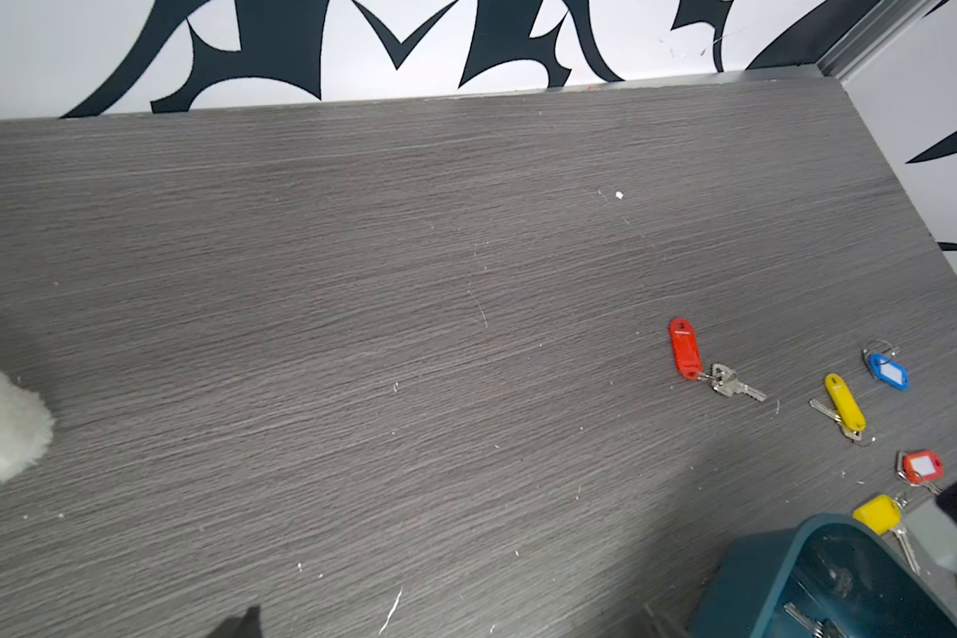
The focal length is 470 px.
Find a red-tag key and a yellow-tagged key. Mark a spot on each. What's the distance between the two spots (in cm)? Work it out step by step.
Red-tag key: pixel (684, 334), depth ≈ 38.8 cm
Yellow-tagged key: pixel (853, 420), depth ≈ 40.5 cm
Offset across the image ≈ 16.9 cm
Depth offset = 40.5 - 38.8 = 1.7 cm
Total distance = sqrt(offset across the image^2 + depth offset^2) = sqrt(16.9^2 + 1.7^2) = 17.0 cm
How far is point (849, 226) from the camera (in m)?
0.51
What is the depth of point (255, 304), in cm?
30.8
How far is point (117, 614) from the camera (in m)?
0.23
